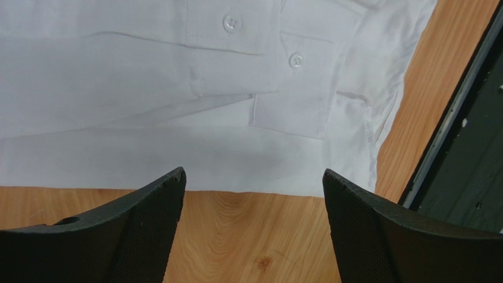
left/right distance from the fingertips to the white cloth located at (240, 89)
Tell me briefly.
1.1 centimeters to the left.

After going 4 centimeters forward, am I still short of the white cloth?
yep

